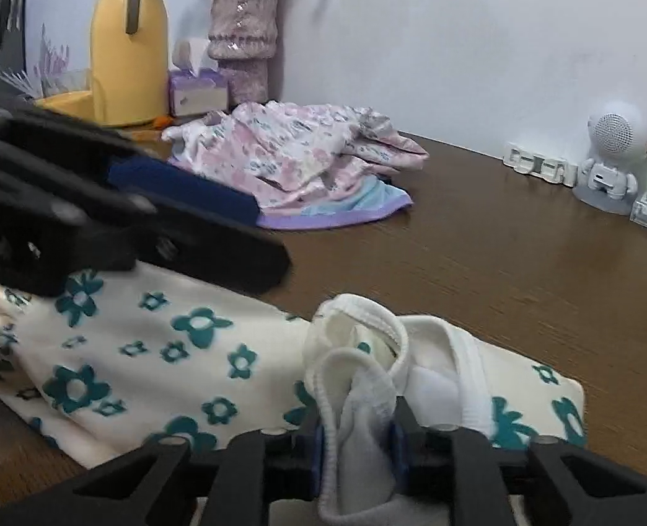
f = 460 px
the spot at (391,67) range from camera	706 mm
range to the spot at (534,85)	556 mm
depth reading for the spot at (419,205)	433 mm
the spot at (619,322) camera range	271 mm
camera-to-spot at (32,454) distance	163 mm
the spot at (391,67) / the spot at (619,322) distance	573 mm
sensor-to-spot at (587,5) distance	459 mm
